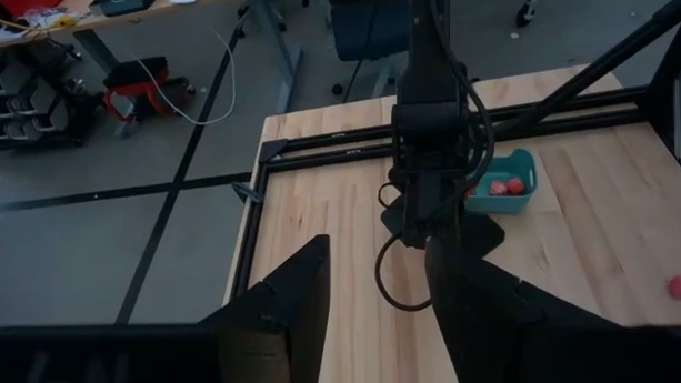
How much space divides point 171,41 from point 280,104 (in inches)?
74.75

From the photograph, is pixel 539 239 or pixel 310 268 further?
pixel 539 239

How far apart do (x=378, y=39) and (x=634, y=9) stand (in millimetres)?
1789

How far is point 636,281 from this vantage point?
1.585 feet

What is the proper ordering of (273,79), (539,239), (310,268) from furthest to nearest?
1. (273,79)
2. (539,239)
3. (310,268)

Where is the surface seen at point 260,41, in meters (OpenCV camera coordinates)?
(-0.683, -1.280, 3.071)

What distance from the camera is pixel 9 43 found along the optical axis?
2.014m

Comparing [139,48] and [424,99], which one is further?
[139,48]

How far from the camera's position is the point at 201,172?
2196 millimetres

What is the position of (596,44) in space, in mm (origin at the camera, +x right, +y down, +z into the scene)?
(1515, -870, 2089)

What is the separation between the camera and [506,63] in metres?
2.175

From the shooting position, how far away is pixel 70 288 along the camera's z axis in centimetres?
186.1

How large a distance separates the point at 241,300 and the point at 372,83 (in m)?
2.351

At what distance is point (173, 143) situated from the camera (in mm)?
2448

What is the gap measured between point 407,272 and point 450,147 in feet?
0.876

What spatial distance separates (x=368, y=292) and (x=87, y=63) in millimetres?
3933

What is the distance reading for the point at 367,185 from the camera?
2.285ft

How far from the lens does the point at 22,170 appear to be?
268.3 cm

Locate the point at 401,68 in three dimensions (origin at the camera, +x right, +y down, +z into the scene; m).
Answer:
(0.373, -0.754, 2.190)

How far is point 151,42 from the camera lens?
3.554 metres

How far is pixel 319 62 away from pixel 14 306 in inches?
91.19

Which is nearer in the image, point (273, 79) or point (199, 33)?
point (273, 79)

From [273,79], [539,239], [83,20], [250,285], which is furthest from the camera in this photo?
[273,79]
